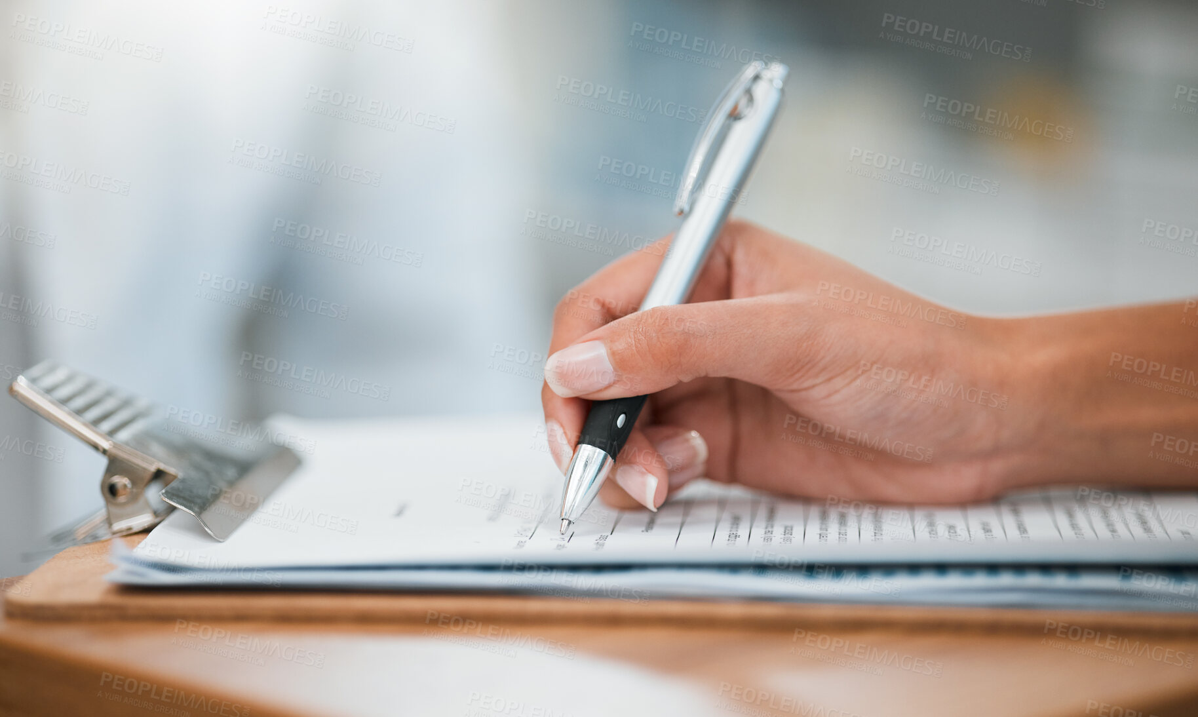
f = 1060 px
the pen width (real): 0.01 m
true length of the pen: 0.13 m
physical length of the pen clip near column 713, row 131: 0.05 m
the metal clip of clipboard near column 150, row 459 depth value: 0.24 m
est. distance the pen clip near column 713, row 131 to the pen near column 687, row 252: 0.04 m
